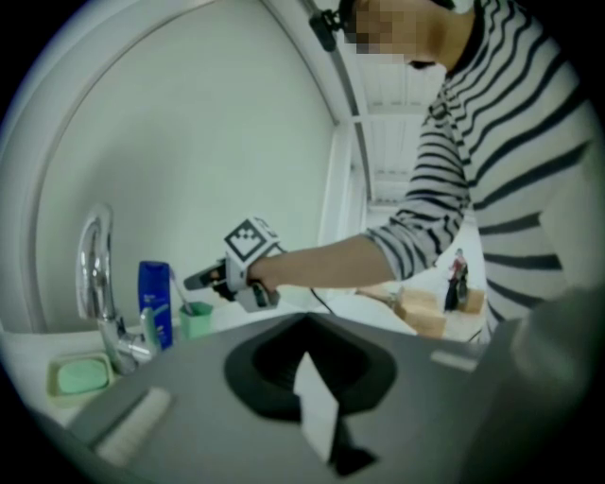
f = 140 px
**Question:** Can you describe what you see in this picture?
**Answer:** A person in a black and white striped top reaches with a marker-tagged device on their wrist towards a green cup beside a blue bottle, with a chrome tap and a green bar of soap on a dish nearby.

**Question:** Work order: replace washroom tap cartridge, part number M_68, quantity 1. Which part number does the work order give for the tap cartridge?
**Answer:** The part number given is M_68.

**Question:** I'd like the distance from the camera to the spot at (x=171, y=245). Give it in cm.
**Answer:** From the viewpoint of this photo, the spot at (x=171, y=245) is 32.6cm away.

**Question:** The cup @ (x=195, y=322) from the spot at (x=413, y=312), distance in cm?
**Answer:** The cup @ (x=195, y=322) and the spot at (x=413, y=312) sit about 196.7cm from each other.

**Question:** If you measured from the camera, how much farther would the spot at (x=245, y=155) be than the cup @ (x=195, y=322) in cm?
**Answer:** How much farther the spot at (x=245, y=155) is than the cup @ (x=195, y=322) from the camera: 29.3cm.

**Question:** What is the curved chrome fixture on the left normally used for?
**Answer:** It is a tap, normally used for running water to wash things.

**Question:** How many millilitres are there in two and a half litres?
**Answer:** 2,500 millilitres.

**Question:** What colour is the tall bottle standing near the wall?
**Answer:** Dark blue.

